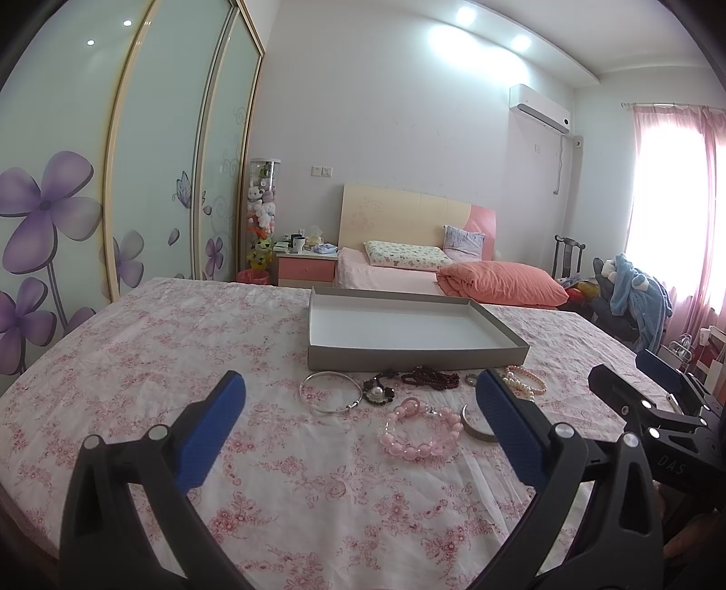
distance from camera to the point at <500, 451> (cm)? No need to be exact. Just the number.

22

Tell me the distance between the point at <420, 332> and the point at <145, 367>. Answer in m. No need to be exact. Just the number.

0.41

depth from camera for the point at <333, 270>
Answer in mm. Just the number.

2132

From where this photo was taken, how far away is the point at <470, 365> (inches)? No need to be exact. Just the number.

14

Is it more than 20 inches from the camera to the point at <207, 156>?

Yes.

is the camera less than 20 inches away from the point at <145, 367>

Yes.

